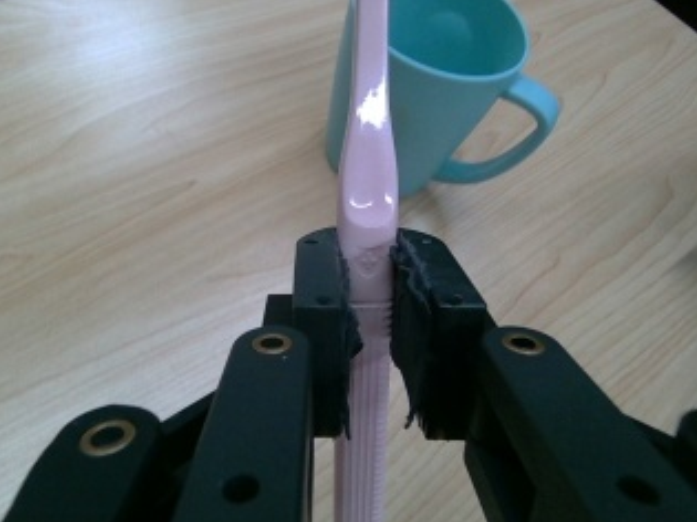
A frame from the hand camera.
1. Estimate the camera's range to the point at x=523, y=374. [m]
It's about 0.069 meters away.
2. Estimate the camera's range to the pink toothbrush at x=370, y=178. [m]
It's about 0.100 meters away.
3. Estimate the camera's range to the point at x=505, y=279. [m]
It's about 0.290 meters away.
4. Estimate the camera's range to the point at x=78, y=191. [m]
It's about 0.249 meters away.
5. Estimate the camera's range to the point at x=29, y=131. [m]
It's about 0.260 meters away.
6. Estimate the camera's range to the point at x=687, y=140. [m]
It's about 0.399 meters away.
